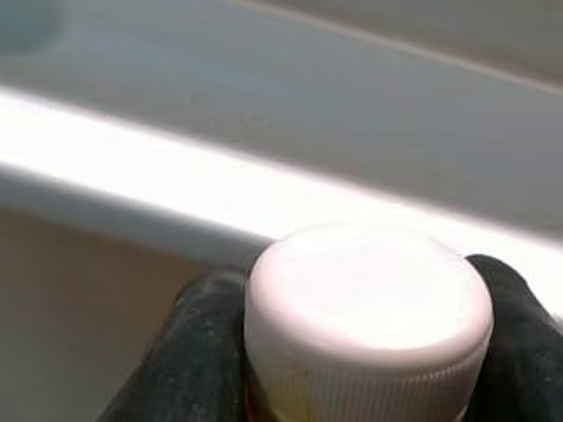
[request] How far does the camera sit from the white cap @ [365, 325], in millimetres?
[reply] 68 mm
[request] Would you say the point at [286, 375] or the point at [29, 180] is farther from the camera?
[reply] the point at [29, 180]
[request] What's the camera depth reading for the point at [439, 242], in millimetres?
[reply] 82 mm
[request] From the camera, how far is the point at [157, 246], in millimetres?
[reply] 115 mm
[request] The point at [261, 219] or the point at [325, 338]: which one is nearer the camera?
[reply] the point at [325, 338]
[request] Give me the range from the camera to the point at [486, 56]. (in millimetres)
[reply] 135 mm
